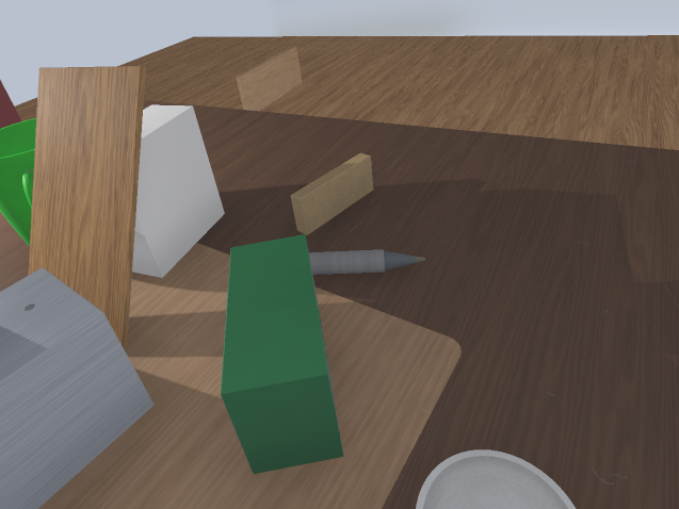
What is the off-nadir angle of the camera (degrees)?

~52°

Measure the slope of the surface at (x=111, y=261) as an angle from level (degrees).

~57°

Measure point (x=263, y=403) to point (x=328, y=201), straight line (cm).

~21 centimetres

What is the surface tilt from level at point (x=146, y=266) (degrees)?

~90°

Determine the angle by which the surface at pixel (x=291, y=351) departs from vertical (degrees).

~90°

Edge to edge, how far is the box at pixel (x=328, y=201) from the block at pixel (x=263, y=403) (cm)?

~8 centimetres

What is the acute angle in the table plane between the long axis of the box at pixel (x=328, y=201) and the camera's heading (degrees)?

~48°

